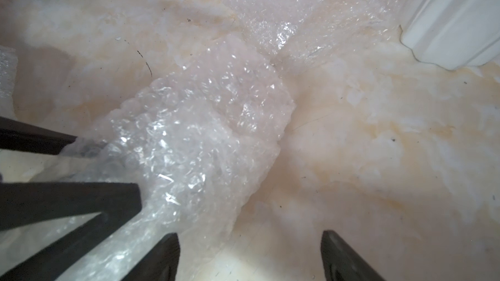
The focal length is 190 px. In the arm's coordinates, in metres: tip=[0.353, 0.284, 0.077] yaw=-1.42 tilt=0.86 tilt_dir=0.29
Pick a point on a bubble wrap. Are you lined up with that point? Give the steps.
Bubble wrap: pixel (193, 136)
Where the gripper would land if lowered straight down: (259, 239)
Gap right in the picture ≈ -0.029 m
Gap up in the picture ≈ 0.053 m
Picture right, in the arm's axes = (cos(yaw), sin(yaw)) = (cos(-1.42), sin(-1.42)) = (0.150, -0.989)
Picture up, in the arm's axes = (-sin(yaw), cos(yaw)) = (0.989, 0.150)
Move = gap right × picture right + gap up × picture up = -0.029 × (0.150, -0.989) + 0.053 × (0.989, 0.150) = (0.048, 0.037) m
Goal = tip + move = (0.353, 0.284) + (0.048, 0.037) = (0.401, 0.321) m
Length of the move = √(0.048² + 0.037²) = 0.061 m
Lined up (within 0.02 m)? 0.061 ≥ 0.02, so no
